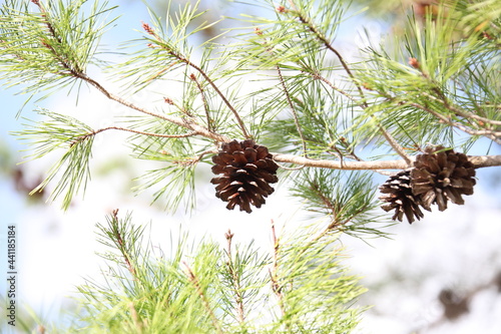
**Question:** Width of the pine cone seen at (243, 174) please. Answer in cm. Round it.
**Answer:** 5 centimetres

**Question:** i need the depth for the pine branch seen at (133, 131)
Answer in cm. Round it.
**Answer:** 62 centimetres

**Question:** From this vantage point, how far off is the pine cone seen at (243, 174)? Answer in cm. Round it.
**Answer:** 60 centimetres

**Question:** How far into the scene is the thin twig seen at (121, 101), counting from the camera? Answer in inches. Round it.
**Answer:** 24 inches

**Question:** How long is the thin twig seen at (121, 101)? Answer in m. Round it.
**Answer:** 0.14 metres

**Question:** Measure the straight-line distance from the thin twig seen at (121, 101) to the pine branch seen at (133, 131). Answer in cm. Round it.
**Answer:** 2 centimetres

